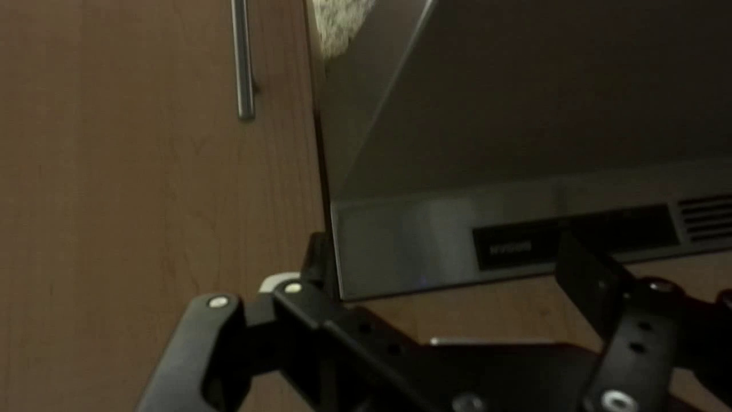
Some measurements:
**Question:** Which lies at the greater depth: the surface at (x=392, y=359) or the surface at (x=665, y=251)?
**Answer:** surface at (x=665, y=251)

**Question:** farther from camera: the surface at (x=446, y=52) or the surface at (x=114, y=269)?
**Answer:** surface at (x=114, y=269)

**Question:** What is the distance between the camera and the surface at (x=7, y=373)? (Unit: metres) Digits only.
**Answer:** 0.268

